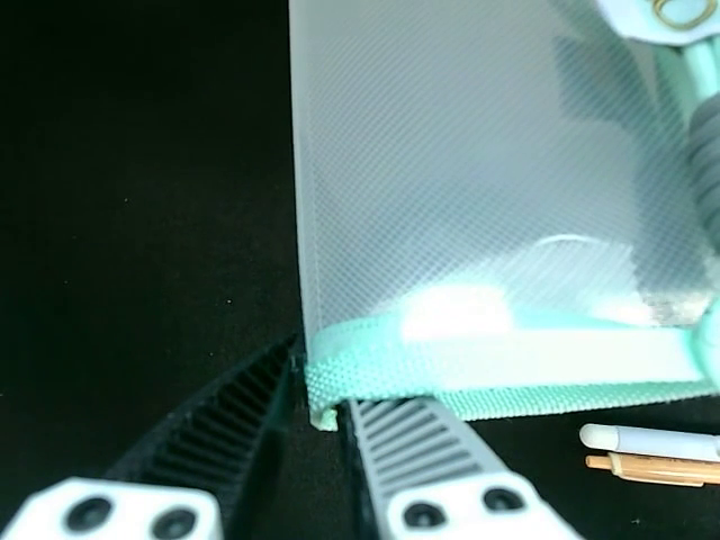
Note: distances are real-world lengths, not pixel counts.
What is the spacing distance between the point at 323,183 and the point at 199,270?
0.081 m

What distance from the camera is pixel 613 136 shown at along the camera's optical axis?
188 millimetres

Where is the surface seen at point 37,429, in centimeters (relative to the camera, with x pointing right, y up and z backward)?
(-16.3, -7.8, -25.7)

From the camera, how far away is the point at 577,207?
0.180 m

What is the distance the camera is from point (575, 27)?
0.636ft

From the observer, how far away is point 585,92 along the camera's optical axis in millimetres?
193

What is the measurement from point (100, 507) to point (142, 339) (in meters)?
0.185

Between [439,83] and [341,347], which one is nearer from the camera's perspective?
[341,347]

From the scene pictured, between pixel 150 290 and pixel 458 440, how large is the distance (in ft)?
0.621

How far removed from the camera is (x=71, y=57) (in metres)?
0.219

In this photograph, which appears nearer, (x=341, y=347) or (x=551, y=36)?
(x=341, y=347)

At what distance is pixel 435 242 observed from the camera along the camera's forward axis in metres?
0.174

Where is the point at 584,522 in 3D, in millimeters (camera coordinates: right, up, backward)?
(111, -122, -252)

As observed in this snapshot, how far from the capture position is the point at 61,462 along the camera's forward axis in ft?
0.853

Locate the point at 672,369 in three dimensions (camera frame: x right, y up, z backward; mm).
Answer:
(72, -22, -118)

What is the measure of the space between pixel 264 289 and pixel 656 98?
17.4cm

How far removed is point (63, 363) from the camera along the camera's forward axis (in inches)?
9.80

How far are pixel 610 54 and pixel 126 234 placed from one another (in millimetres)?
215

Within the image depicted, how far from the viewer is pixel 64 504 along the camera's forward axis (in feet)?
0.230

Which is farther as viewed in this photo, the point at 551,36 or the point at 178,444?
the point at 551,36

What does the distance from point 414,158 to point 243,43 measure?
9.2cm
